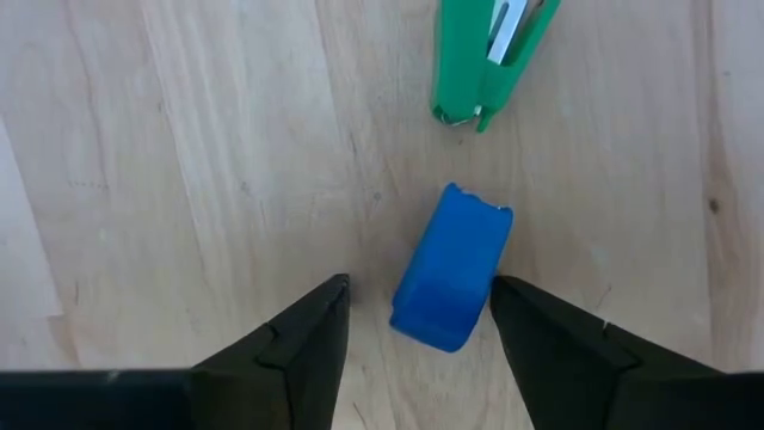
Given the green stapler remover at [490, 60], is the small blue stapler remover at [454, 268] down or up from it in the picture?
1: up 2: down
2
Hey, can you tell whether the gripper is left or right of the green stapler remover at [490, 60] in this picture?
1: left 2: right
1
